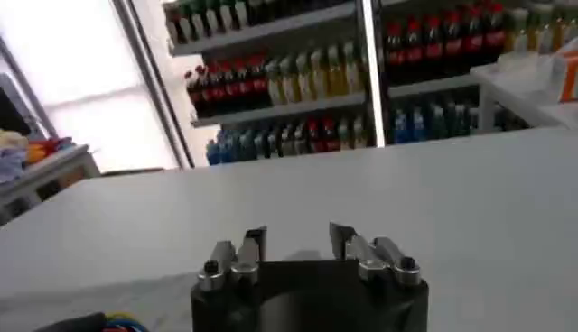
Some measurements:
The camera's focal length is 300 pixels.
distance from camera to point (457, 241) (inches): 13.9
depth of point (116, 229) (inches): 22.1
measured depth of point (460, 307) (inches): 11.0
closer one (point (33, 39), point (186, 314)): point (186, 314)
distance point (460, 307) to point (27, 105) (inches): 138.3
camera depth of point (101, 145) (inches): 104.9
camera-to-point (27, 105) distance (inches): 103.5
